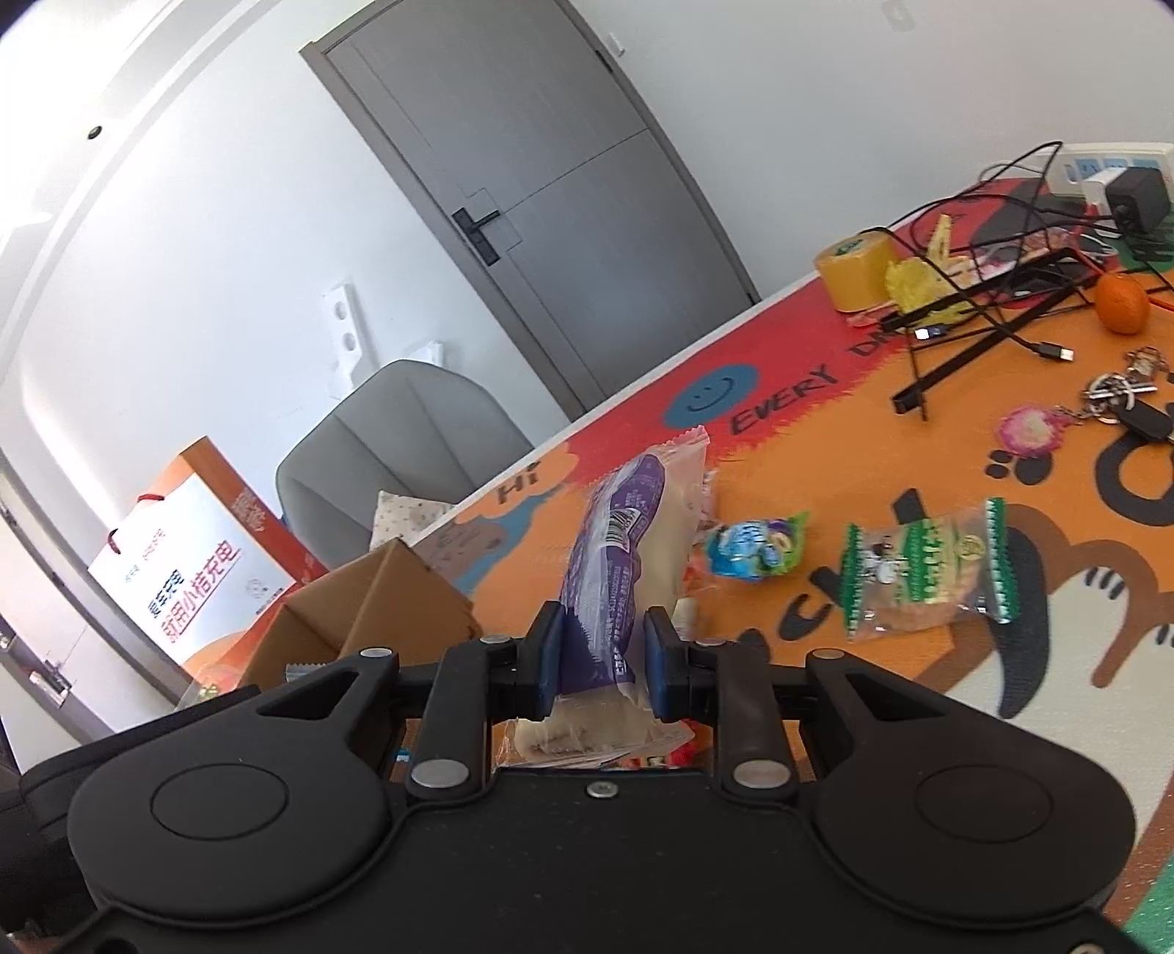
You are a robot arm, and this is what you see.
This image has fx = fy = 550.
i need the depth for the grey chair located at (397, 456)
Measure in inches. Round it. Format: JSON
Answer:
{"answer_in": 40}
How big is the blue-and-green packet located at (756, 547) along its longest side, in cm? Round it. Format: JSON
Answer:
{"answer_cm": 5}
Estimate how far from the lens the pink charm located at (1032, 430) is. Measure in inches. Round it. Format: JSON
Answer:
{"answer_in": 9}
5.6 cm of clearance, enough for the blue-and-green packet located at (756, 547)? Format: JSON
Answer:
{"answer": true}
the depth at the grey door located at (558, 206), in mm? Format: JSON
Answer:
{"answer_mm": 1739}
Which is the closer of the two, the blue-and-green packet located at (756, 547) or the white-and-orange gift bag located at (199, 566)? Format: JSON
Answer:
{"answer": "blue-and-green packet"}
